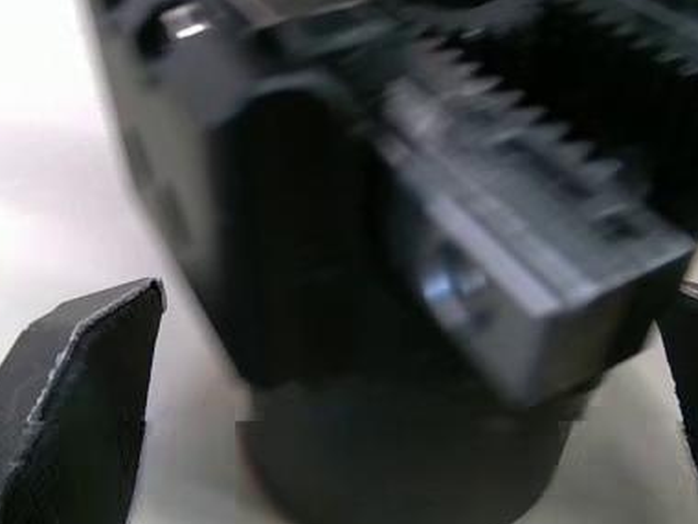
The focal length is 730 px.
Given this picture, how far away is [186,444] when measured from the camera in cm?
10.5

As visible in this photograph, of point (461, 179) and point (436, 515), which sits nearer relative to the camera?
point (461, 179)

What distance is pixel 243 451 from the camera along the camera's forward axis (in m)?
0.105

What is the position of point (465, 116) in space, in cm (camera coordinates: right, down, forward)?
(1.0, -1.3, 6.2)

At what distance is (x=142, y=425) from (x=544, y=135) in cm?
6.3

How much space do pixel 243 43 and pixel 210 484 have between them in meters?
0.064

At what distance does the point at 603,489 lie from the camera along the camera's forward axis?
0.322 ft

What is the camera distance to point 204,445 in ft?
0.345

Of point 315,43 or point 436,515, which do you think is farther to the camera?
point 436,515

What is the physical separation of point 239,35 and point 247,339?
0.092 ft

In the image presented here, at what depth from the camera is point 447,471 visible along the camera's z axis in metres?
0.088

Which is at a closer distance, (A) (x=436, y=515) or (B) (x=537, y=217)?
(B) (x=537, y=217)

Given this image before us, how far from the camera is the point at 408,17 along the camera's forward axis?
0.237 ft

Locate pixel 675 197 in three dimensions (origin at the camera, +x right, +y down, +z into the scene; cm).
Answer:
(3.2, -0.6, 7.1)

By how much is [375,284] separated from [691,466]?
0.196 ft

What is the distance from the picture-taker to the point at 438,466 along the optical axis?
0.087 metres

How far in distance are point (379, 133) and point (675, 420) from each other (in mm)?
70

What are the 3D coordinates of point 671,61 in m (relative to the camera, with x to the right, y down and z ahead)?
(0.029, -0.018, 0.065)

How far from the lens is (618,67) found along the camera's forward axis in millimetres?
69

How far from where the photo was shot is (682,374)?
3.54 inches

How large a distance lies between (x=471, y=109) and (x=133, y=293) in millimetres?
47
